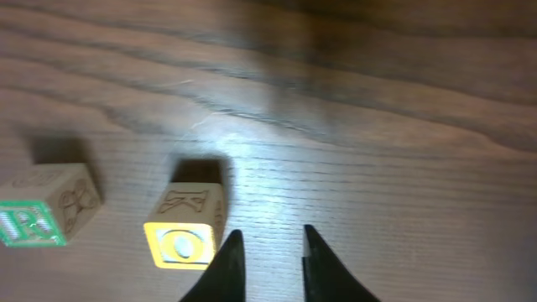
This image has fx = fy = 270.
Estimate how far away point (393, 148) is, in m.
0.128
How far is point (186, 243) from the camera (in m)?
0.122
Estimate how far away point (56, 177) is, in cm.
13.1
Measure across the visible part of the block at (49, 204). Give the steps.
Physical size ~ 4.1 cm
Edge pixels: (48, 164), (51, 246)
Size in the image = sqrt((51 - 48)**2 + (246 - 164)**2) = 82 px
